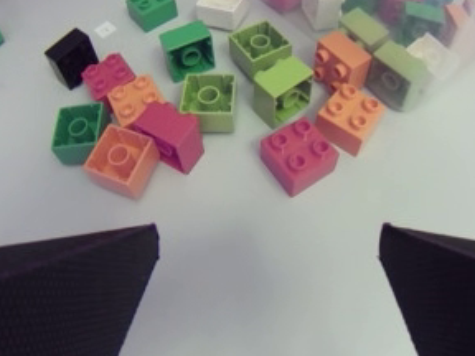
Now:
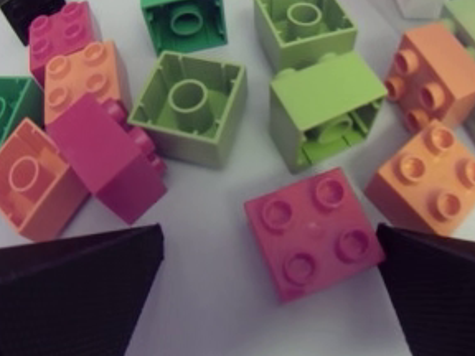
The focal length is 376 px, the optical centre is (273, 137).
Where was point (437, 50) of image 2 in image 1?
[338, 46]
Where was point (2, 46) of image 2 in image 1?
[50, 93]
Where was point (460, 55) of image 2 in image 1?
[352, 46]
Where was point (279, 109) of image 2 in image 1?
[259, 92]
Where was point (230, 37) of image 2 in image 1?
[216, 62]
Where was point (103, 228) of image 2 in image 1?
[170, 180]
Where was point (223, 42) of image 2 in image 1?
[213, 66]
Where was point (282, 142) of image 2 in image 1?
[263, 114]
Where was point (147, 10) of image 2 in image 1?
[170, 52]
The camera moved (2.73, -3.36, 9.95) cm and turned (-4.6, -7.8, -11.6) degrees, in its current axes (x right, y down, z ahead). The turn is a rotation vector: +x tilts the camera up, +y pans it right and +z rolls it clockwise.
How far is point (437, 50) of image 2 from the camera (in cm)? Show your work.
In image 1: (338, 46)
Lens distortion: too large to triangulate
Estimated depth ≈ 12.0 cm
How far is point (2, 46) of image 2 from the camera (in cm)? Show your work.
In image 1: (50, 93)
Lens distortion: too large to triangulate
Estimated depth ≈ 16.4 cm
